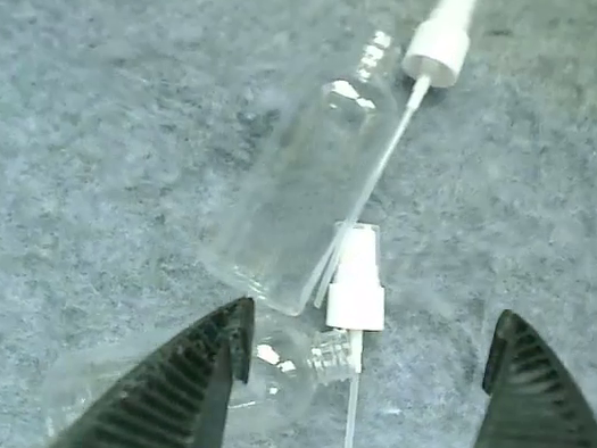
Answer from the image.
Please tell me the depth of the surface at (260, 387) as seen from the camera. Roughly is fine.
About 8 inches from the camera.
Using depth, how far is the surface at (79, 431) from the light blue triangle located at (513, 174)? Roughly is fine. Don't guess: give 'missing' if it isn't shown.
missing
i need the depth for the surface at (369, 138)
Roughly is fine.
It's roughly 9 inches from the lens.
